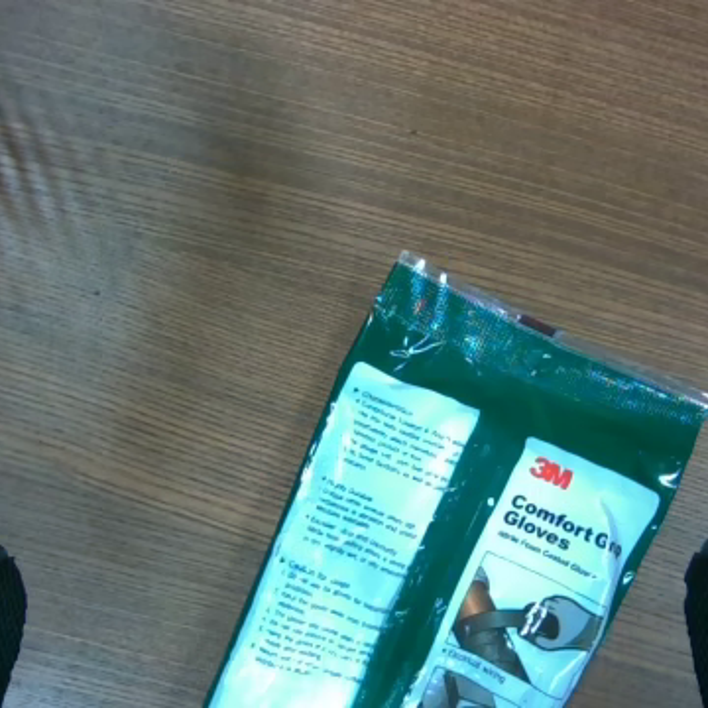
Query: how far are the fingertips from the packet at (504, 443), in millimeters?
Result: The separation between the fingertips and the packet measures 157 mm.
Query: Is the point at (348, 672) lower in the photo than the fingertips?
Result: Yes.
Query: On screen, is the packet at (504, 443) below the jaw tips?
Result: No.
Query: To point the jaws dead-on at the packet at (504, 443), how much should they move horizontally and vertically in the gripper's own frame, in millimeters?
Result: The in-plane displacement from the gripper axis to the packet at (504, 443) amounts to 57 mm right and 64 mm down.
